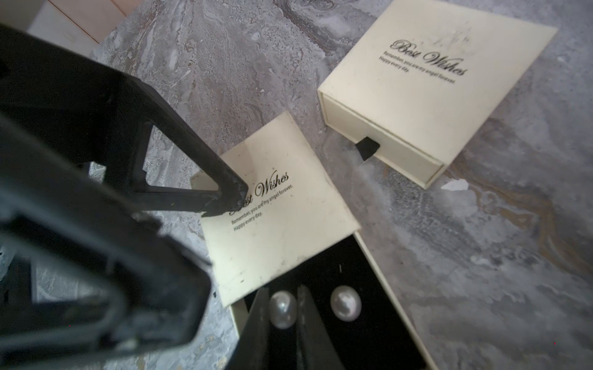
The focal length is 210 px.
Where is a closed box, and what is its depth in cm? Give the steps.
Location: (433, 80)
Edges: (373, 23), (488, 116)
Apparent size = sqrt((488 - 373)^2 + (116 - 23)^2) = 148 px
Physical size: about 8.1 cm
Depth = focal length * physical size / apparent size = 210 * 8.1 / 148 = 11.5 cm
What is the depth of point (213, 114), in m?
0.20
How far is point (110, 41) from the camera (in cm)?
32.7
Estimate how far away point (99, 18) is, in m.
0.37
